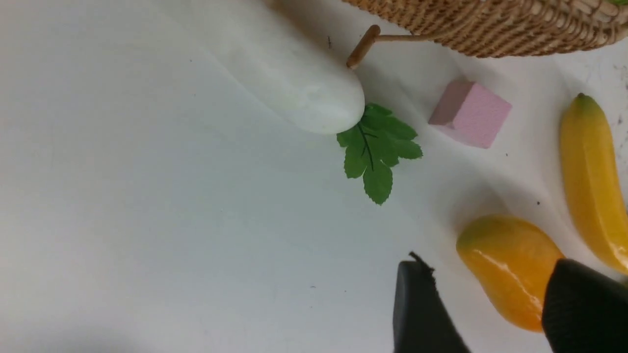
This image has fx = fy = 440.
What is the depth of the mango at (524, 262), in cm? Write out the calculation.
Physical size ≈ 6.1 cm
Edges: (485, 292), (553, 242)
Apparent size = √((553 - 485)² + (292 - 242)²) = 84 px
Depth = focal length · physical size / apparent size = 440 · 6.1 / 84 = 32.0 cm
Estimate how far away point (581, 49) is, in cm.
24.6
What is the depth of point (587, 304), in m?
0.101
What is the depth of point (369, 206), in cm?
33.8
